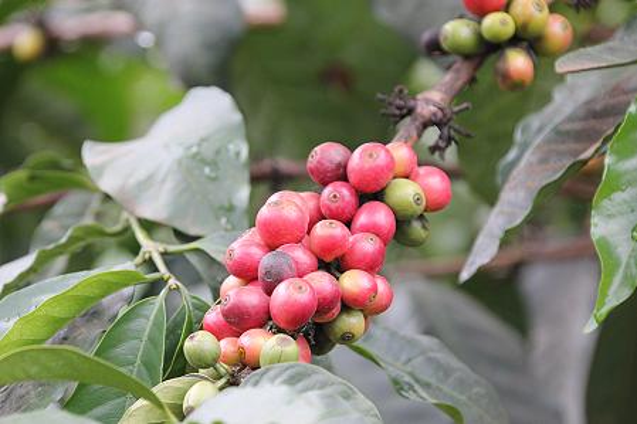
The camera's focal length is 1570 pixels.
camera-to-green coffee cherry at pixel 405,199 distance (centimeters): 45
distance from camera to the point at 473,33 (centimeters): 51
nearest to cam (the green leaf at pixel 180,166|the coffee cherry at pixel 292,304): coffee cherry
